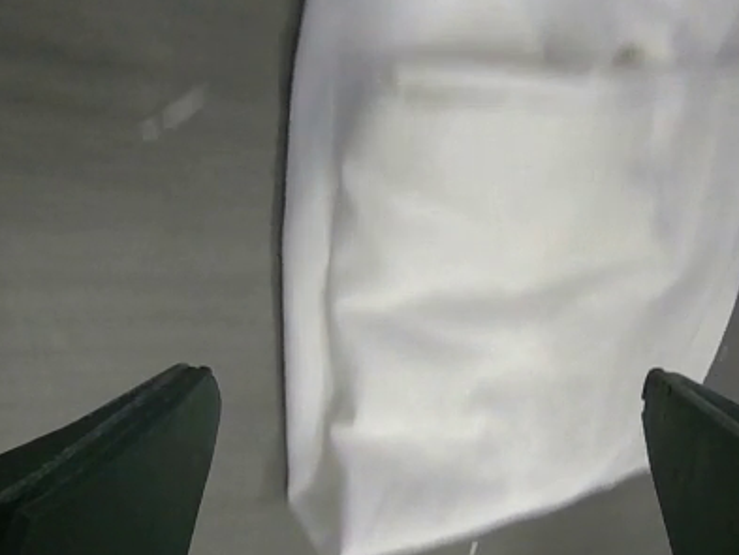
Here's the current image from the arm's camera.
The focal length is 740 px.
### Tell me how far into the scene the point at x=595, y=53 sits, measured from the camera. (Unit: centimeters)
Roughly 26.5 cm

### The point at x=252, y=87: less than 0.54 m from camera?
Yep

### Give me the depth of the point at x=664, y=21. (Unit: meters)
Roughly 0.284 m

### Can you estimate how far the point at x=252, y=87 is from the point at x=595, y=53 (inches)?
Roughly 4.9 in

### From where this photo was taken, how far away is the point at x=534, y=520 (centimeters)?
Roughly 36.2 cm

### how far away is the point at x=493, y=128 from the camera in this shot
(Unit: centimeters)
Roughly 25.7 cm

